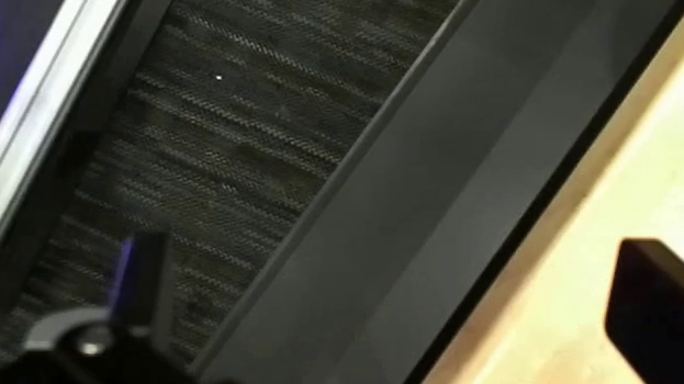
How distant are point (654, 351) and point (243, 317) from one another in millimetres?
1223

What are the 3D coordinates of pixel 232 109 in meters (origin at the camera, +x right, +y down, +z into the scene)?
(-0.183, -0.138, 1.319)

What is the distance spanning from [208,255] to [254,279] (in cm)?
8.7

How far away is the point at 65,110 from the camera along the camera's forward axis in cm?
43.4

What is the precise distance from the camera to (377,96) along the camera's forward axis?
1.345 m

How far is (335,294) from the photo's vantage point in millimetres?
1354

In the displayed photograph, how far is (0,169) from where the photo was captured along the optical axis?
423 mm

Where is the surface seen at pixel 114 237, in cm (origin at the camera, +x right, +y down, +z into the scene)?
(-37.9, 7.6, 130.9)

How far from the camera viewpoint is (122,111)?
1297 millimetres

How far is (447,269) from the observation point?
1370 millimetres

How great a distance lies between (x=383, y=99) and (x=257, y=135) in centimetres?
21.7

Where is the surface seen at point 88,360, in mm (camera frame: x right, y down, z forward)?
(-34, 23, 106)

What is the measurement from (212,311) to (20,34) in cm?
94.1

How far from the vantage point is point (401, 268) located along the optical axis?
136.3 centimetres

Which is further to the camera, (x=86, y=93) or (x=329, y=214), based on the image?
(x=329, y=214)

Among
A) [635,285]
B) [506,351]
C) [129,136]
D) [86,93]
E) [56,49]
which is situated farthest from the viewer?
[129,136]

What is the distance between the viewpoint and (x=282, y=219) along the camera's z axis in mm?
1339

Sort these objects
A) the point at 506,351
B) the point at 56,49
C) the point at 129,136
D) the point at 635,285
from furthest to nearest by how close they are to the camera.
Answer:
the point at 129,136 → the point at 56,49 → the point at 506,351 → the point at 635,285

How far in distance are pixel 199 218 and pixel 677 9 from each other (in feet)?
3.253

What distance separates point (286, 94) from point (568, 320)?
0.994 meters

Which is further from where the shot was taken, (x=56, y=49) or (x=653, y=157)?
(x=56, y=49)

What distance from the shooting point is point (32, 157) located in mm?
427
